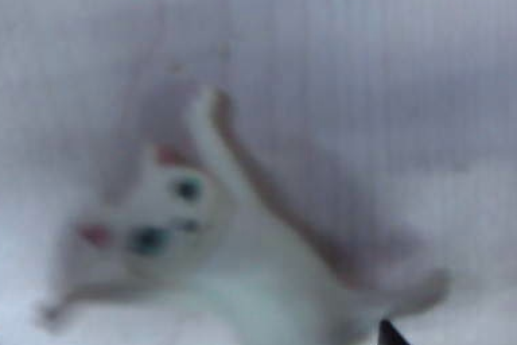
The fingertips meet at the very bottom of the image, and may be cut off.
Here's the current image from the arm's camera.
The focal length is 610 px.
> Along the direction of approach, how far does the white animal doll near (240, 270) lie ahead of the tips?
1.7 cm
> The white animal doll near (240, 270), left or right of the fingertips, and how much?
Right by 0.7 cm
